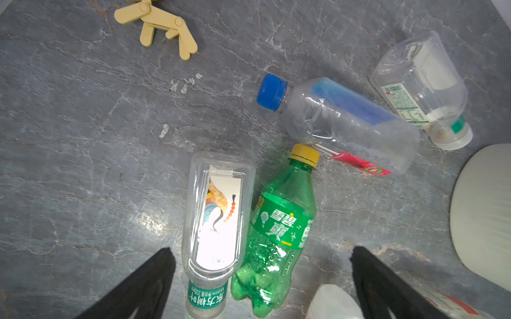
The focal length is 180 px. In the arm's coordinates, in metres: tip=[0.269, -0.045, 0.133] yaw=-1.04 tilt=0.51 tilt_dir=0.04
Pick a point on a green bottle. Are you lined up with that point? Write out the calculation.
Green bottle: at (284, 210)
Spot straight below the gripper: (237, 218)
Offset right in the image ≈ 0.045 m
Offset up in the image ≈ 0.001 m
Image right, in the arm's axes = (cos(yaw), sin(yaw)) = (cos(-1.04), sin(-1.04)) = (0.506, -0.862)
Image up, in the arm's axes = (-sin(yaw), cos(yaw)) = (0.862, 0.506)
Move = offset right × image right + offset up × image up = 0.045 × (0.506, -0.862) + 0.001 × (0.862, 0.506) = (0.024, -0.038) m
New position = tip + move = (0.269, -0.045) + (0.024, -0.038) = (0.293, -0.083) m
Distance to move = √(0.024² + (-0.038)²) = 0.045 m
Lined up (within 0.02 m)? 0.045 ≥ 0.02, so no
